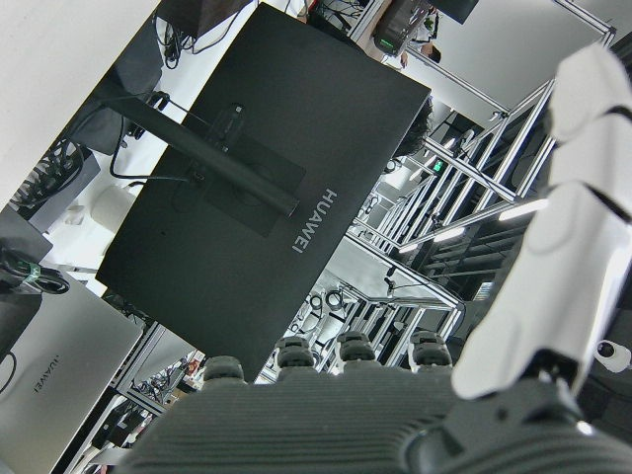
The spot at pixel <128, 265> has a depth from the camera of twenty-nine inches.
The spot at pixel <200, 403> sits four inches from the camera.
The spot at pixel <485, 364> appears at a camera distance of three inches.
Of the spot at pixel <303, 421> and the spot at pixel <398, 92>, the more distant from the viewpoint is the spot at pixel <398, 92>.
